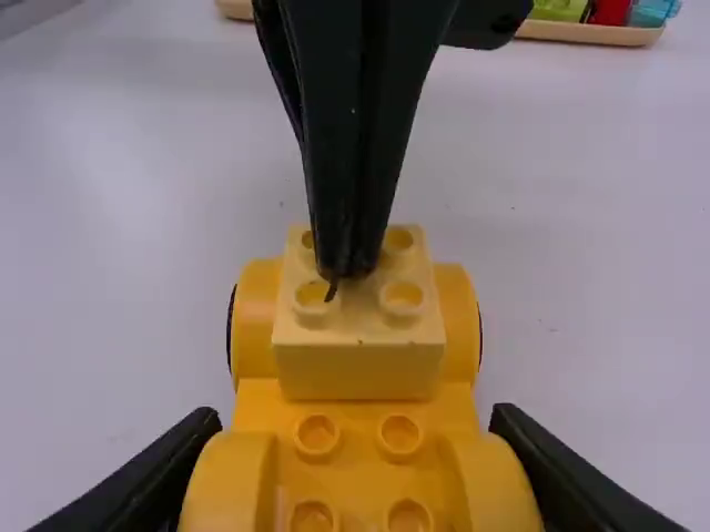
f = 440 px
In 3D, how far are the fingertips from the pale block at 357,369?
1.7 cm
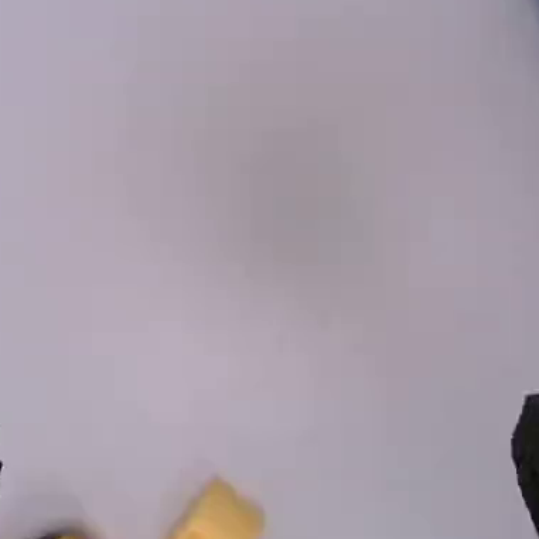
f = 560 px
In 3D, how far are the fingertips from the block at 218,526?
21.5 cm
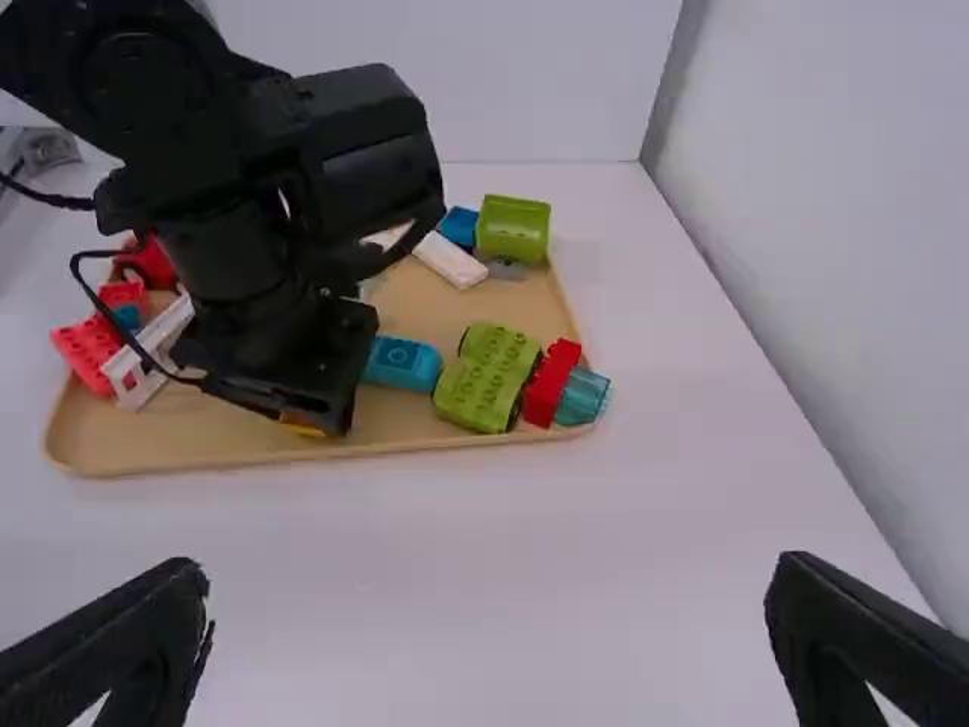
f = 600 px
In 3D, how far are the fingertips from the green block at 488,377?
34.2 cm
